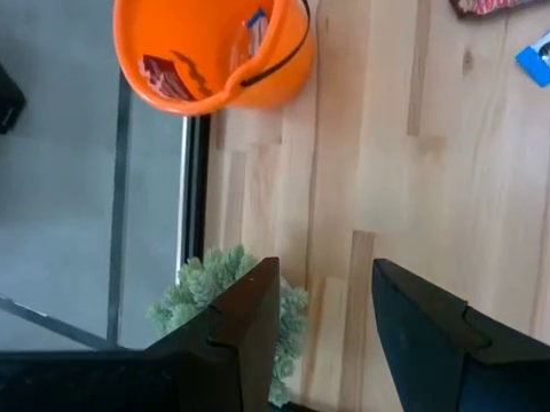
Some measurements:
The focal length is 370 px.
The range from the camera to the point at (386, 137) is 355mm.
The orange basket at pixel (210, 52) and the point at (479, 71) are 270mm apart.
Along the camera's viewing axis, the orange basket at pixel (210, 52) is 407mm out.
